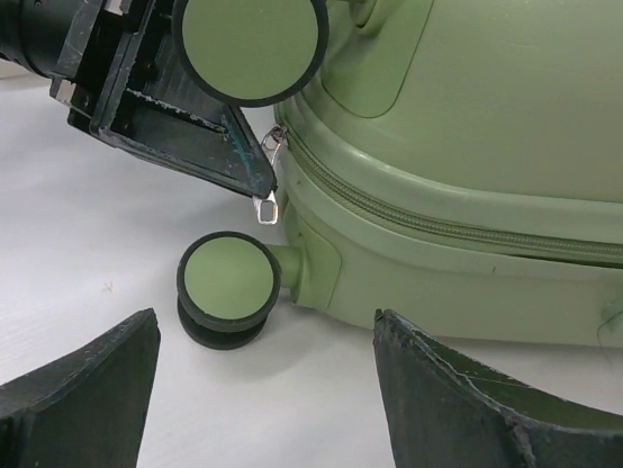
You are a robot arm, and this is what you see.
- If the picture were rotated 270 degrees clockwise, would the zip at (515, 244) appear below or above the green-faced wheel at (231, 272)? Return JSON.
- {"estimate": "above"}
- Sweeping a vertical line from the image's left edge toward its right, would it reach the zip at (515, 244) before the green-faced wheel? Return JSON.
- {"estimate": "no"}
